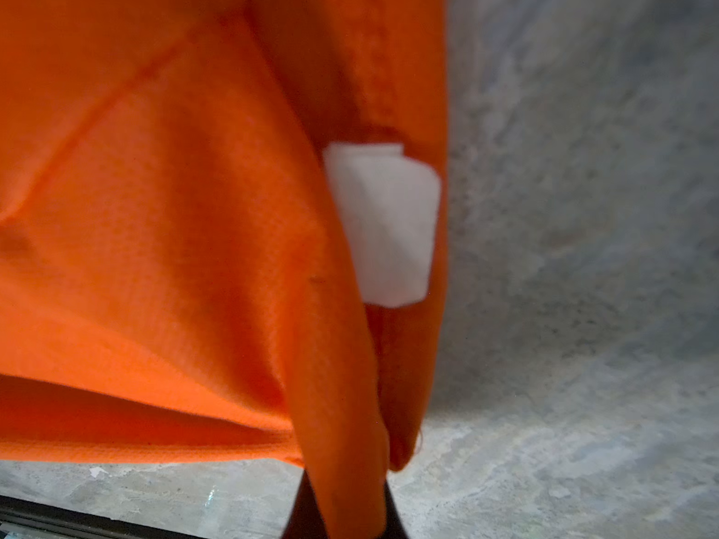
Is pixel 237,464 or is pixel 19,320 the farther one from the camera? Use a full sentence. Answer: Of the two, pixel 237,464 and pixel 19,320, the farther is pixel 237,464.
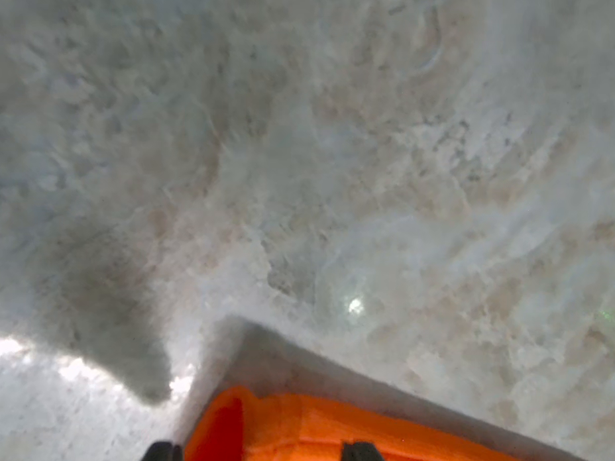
Is pixel 464,381 or is pixel 273,208 the farther one from the camera? Use a full sentence. Answer: Of the two, pixel 464,381 and pixel 273,208, the farther is pixel 464,381.
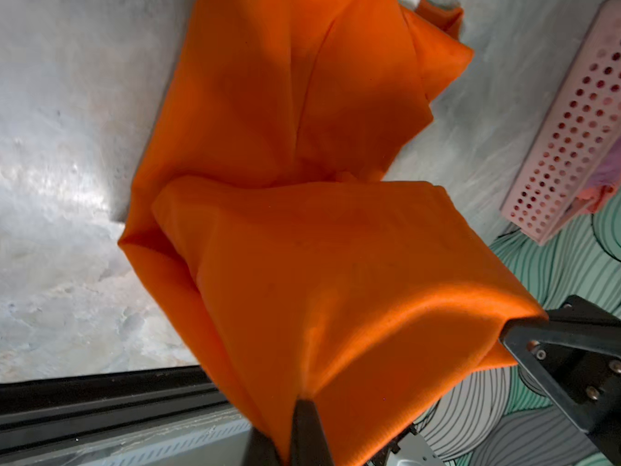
Is pixel 564,22 or is pixel 536,376 the farther one from the camera? Use a full sentence. Answer: Of the two, pixel 564,22 and pixel 536,376, the farther is pixel 564,22.
